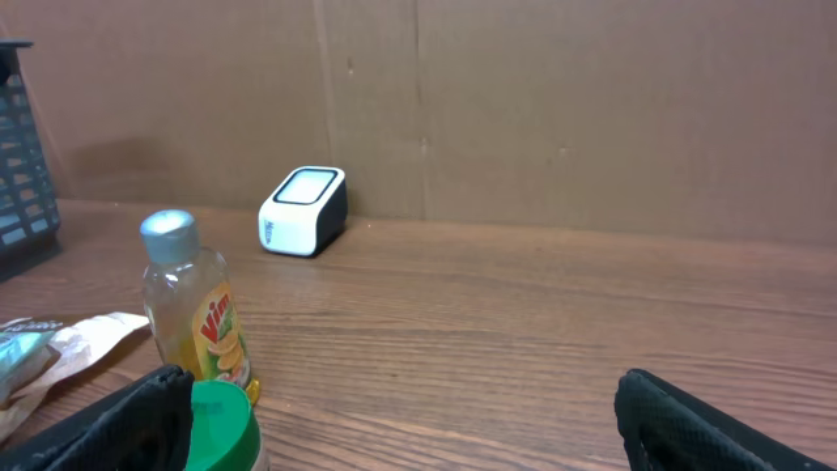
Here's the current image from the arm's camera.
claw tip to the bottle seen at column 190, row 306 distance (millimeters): 231
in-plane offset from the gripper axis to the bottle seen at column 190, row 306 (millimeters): 147 to the left / 86 down
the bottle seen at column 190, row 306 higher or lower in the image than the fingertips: higher
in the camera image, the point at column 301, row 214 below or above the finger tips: above
